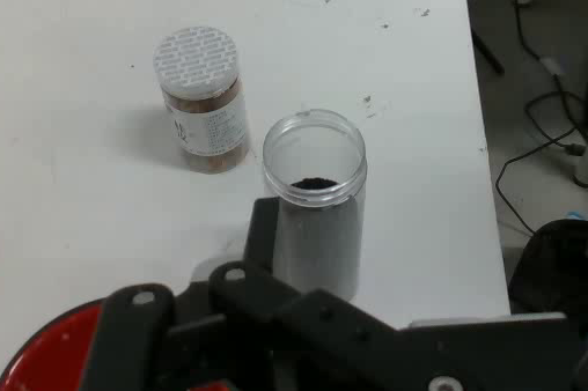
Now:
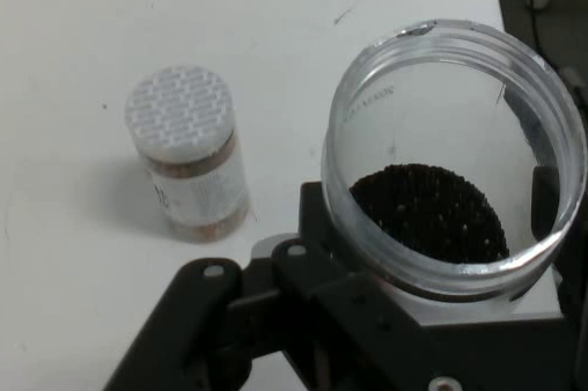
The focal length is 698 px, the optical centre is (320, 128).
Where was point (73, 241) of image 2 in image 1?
[106, 170]
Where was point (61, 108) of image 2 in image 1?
[96, 67]
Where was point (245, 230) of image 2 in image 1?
[245, 166]
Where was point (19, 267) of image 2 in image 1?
[63, 189]
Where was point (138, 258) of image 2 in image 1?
[159, 184]
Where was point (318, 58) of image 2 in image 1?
[310, 30]
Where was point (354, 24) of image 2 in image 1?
[342, 3]
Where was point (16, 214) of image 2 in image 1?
[60, 149]
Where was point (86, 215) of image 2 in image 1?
[117, 151]
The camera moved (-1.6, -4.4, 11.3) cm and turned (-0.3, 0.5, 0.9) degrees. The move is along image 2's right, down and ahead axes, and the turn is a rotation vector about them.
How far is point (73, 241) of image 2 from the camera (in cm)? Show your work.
Same point in image 1: (106, 170)
Lens distortion: small
With the camera's turn undone = (106, 170) rotated by (0.3, -0.5, -0.9) degrees = (100, 170)
Parallax in y = 170 - 241 = -71 px
Pixels from centre = 170 - 128 = 42 px
Depth = (focal length * move down - pixels from centre * move ahead) / parallax = (698 * (-4.4) - 42 * 11.3) / (-71) = (-3071.2 - 474.6) / (-71) = -3545.8 / (-71) = 49.9 cm
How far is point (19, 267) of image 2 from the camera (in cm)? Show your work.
Same point in image 1: (63, 189)
Lens distortion: small
With the camera's turn undone = (63, 189) rotated by (0.3, -0.5, -0.9) degrees = (57, 190)
Parallax in y = 190 - 267 = -77 px
Pixels from centre = 190 - 128 = 62 px
Depth = (focal length * move down - pixels from centre * move ahead) / parallax = (698 * (-4.4) - 62 * 11.3) / (-77) = (-3071.2 - 700.6) / (-77) = -3771.8 / (-77) = 49.0 cm
